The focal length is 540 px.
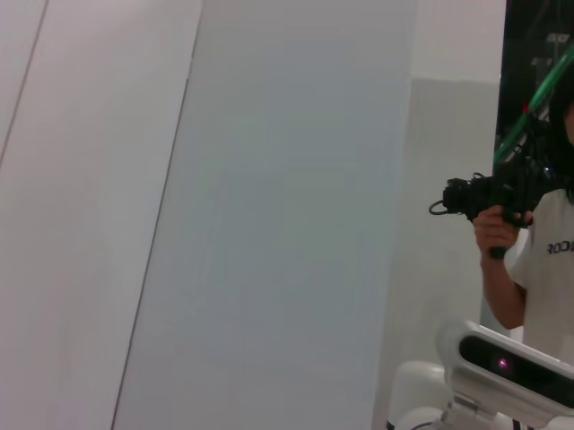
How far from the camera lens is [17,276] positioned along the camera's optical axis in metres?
0.566

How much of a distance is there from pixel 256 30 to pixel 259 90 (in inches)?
4.48

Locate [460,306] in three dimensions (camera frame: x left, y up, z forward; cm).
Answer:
(-54.8, -27.4, 167.9)

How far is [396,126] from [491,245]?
1.099ft

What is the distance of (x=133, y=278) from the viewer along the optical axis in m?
0.829

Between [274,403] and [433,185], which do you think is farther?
[433,185]

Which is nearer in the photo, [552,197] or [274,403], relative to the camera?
[274,403]

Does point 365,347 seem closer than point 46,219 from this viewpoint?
No

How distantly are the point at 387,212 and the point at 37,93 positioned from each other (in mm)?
524

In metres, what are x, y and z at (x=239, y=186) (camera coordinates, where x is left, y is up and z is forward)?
(0.067, 0.050, 0.890)

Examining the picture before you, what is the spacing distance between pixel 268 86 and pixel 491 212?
490 mm

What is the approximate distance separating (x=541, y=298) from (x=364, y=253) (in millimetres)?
440

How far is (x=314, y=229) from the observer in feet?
2.823

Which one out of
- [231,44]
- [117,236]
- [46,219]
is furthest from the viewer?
[231,44]

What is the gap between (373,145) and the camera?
88.6 centimetres

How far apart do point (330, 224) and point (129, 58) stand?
14.97 inches

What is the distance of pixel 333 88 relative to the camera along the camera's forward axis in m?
0.917

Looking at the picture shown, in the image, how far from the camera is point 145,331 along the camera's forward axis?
848 mm

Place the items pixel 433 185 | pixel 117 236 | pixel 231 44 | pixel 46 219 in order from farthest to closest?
pixel 433 185
pixel 231 44
pixel 117 236
pixel 46 219

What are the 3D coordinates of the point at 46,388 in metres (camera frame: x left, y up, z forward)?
(0.274, -0.200, 0.644)

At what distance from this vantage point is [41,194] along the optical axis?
0.589 m

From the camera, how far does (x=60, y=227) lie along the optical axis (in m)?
0.632

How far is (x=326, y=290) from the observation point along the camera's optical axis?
83.5cm
